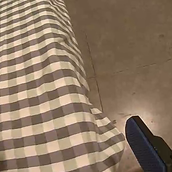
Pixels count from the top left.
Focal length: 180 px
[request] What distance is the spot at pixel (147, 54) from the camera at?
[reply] It's 78.4 centimetres away.
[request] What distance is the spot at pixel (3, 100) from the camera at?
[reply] It's 16.8 centimetres away.
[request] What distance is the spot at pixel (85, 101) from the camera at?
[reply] It's 16.9 centimetres away.
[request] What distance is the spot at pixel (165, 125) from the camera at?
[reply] It's 63.1 centimetres away.
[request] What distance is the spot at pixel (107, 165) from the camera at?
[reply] It's 13.9 centimetres away.
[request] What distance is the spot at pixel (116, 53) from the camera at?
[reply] It's 81.0 centimetres away.
